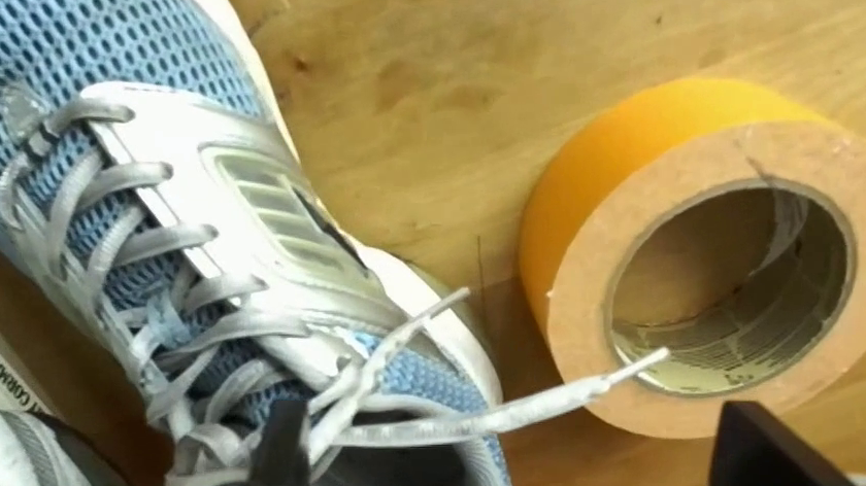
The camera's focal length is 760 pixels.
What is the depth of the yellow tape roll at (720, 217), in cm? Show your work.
Real span ≈ 12.3 cm
Opposite edges: (648, 90), (790, 407)
Span in pixels = √((790 - 648)² + (407 - 90)²) = 347 px
Distance = focal length × real span / span in pixels = 760 × 12.3 / 347 = 26.9 cm
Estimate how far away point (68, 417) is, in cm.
32.0
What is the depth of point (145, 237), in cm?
18.5
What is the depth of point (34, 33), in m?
0.184
